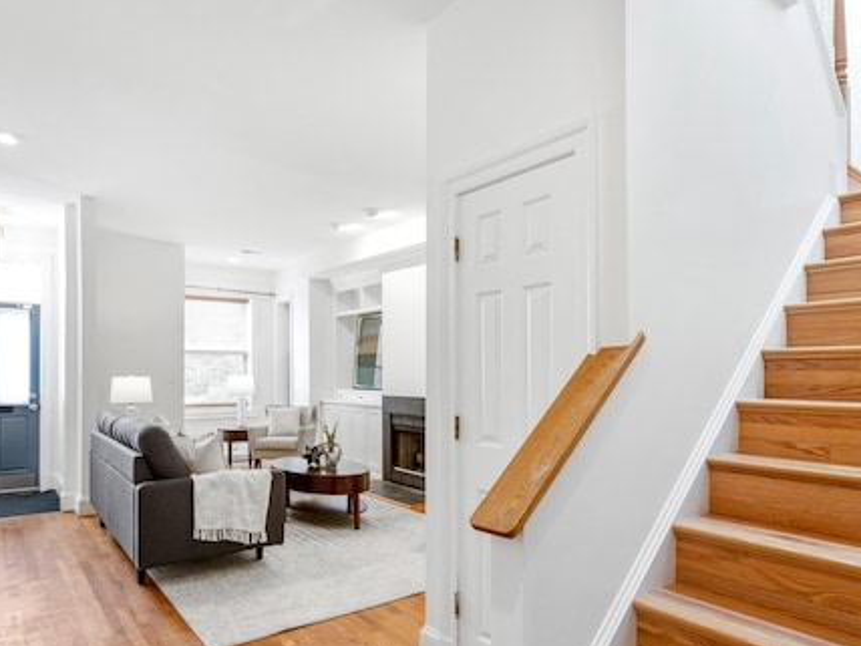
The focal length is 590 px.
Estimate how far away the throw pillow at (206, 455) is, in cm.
391.3
